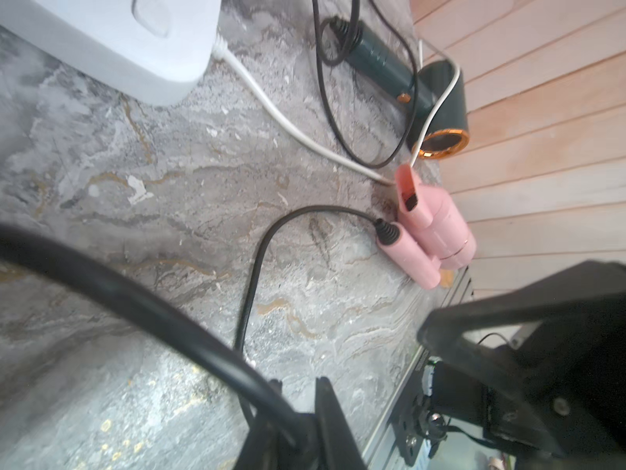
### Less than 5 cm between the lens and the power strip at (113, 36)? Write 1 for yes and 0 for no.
0

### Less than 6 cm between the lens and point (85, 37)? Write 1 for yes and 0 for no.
0

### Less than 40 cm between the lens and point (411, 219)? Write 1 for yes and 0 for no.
1

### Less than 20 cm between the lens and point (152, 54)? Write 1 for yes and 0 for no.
1

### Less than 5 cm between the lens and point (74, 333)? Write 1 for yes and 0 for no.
0

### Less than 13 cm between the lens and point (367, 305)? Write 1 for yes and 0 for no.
0

